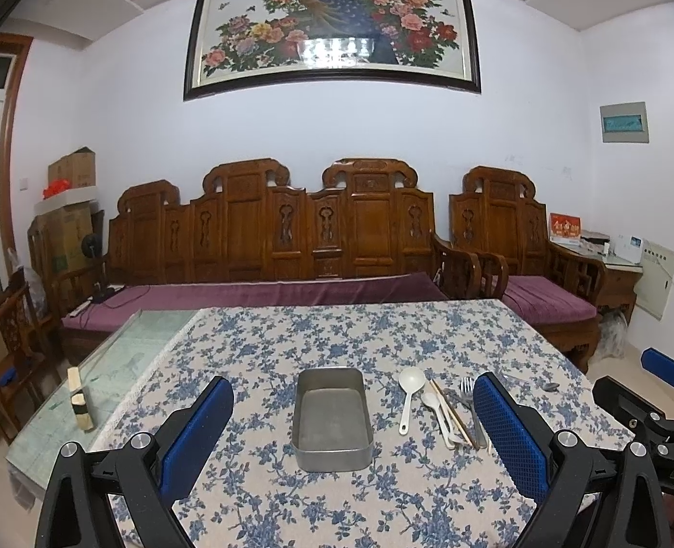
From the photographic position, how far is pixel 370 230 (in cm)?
159.5

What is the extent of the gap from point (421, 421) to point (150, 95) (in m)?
2.260

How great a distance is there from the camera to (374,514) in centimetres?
29.8

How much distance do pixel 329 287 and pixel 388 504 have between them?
1181mm

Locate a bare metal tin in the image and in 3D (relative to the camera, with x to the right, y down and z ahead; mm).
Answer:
(332,419), at (-11, 260, 489)

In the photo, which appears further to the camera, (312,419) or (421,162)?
(421,162)

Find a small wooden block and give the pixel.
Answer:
(79,402)

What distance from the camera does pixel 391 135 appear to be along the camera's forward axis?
1.532 meters

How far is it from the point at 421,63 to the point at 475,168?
0.724 m

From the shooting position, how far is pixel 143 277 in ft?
5.279

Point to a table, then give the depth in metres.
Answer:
(334, 510), 0.308 metres

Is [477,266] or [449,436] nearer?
[449,436]

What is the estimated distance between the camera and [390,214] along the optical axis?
1.590m

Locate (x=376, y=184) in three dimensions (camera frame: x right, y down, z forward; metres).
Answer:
(0.213, -0.496, 1.576)

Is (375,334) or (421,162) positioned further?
(421,162)

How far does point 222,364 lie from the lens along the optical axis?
0.656m

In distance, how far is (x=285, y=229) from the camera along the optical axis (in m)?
1.598

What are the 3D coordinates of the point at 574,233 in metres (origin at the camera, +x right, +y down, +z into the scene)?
(1.586, -0.304, 1.517)

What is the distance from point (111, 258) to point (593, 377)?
10.128 ft

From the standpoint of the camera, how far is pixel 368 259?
1.596 meters
